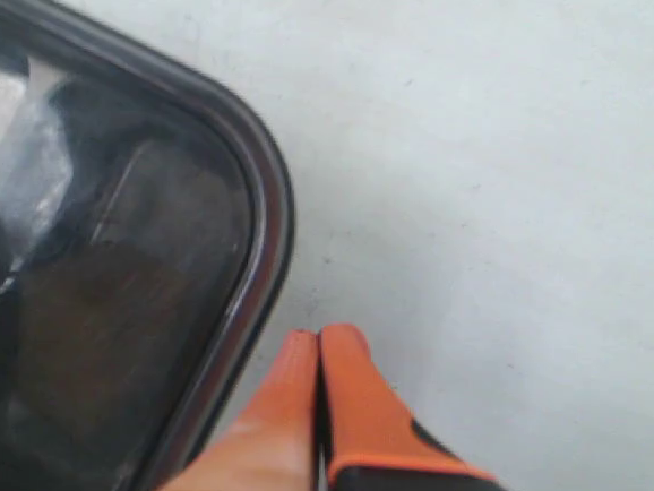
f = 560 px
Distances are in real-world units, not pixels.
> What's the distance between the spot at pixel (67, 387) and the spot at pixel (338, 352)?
Just about 4.9 in.
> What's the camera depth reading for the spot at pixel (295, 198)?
8.0 in.
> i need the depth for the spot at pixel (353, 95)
8.0 in.
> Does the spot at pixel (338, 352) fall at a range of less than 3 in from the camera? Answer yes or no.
No
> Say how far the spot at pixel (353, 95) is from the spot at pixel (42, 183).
roughly 4.4 in
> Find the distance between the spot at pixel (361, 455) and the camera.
Estimated at 2.9 in.
